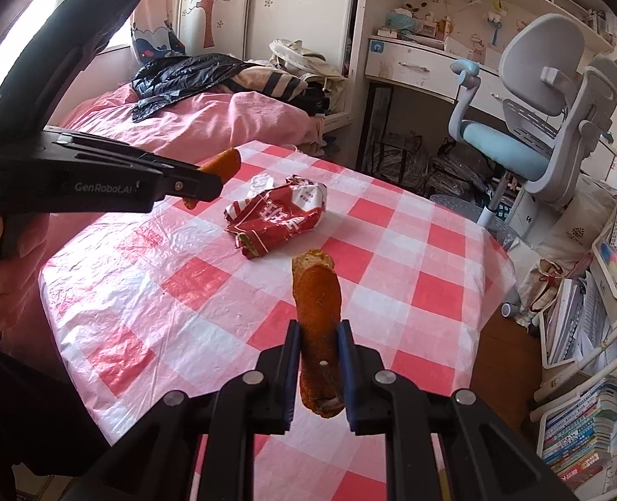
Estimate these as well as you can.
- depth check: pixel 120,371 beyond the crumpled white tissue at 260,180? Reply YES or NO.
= NO.
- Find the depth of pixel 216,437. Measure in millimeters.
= 49
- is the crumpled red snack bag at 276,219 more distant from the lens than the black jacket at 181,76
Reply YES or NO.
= NO.
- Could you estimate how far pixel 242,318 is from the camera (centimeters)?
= 21.4
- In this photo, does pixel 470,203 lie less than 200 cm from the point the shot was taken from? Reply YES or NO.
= YES.
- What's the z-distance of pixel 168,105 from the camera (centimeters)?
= 57.2
